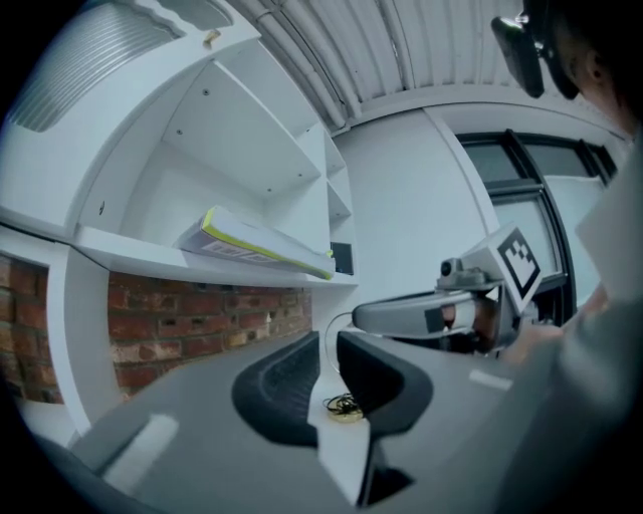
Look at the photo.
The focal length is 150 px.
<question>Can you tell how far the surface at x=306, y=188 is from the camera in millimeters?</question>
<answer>447 mm</answer>
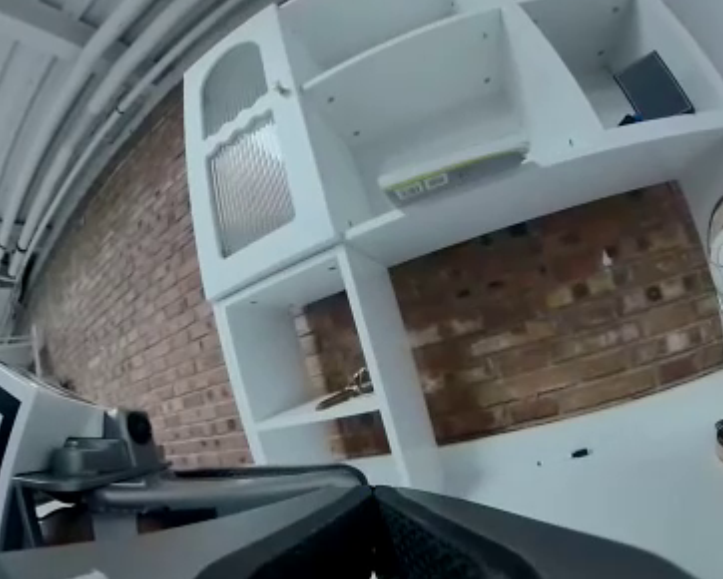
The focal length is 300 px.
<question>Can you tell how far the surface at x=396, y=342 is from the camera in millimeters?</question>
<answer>564 mm</answer>
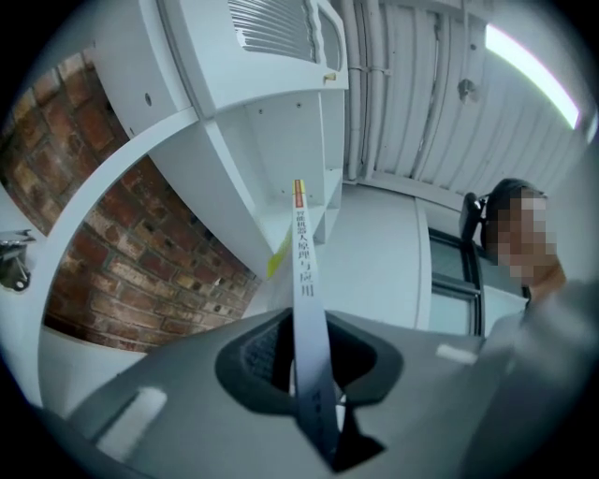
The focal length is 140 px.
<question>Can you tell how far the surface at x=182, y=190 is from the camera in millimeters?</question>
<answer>222 mm</answer>
